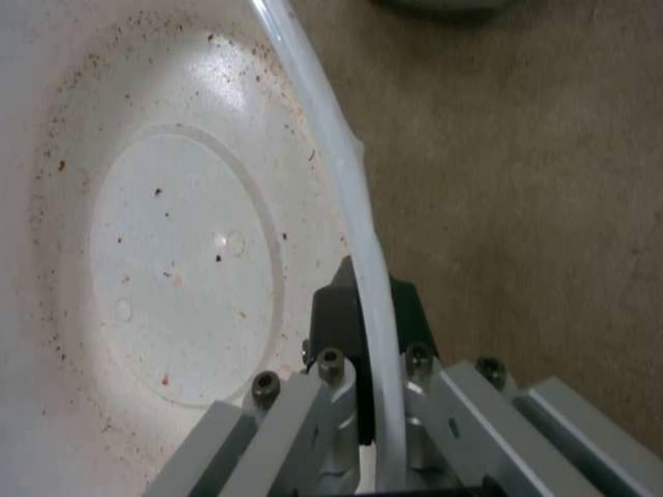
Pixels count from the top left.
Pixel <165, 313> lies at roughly 0.202 meters from the camera.
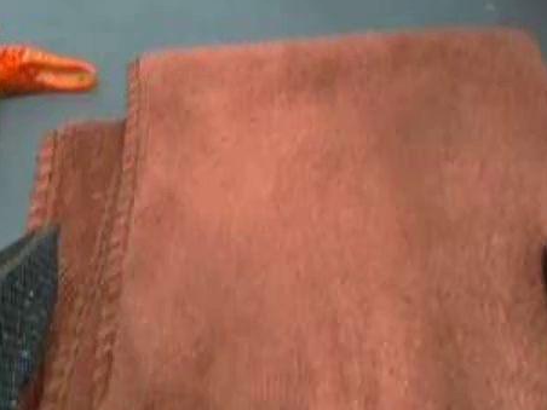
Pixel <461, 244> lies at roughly 0.136 meters from the camera.
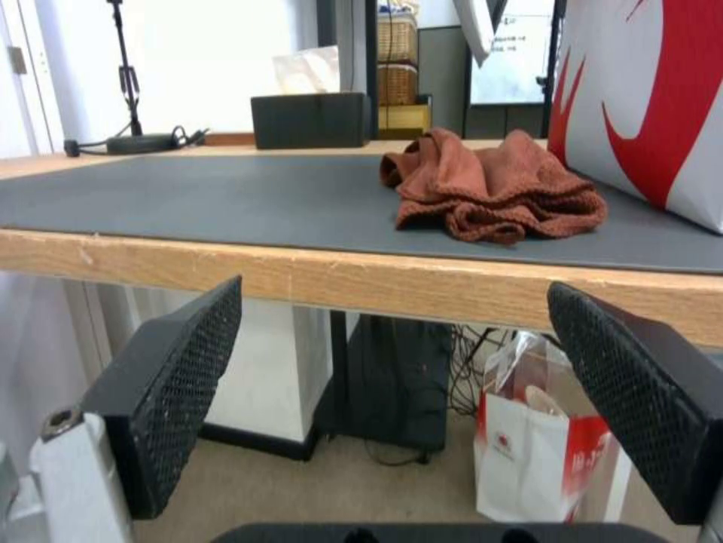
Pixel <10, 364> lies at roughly 0.908 meters from the camera.
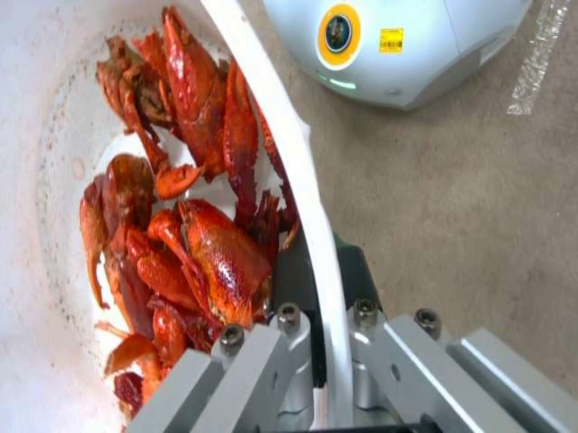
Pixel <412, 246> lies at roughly 0.780 meters from the camera.
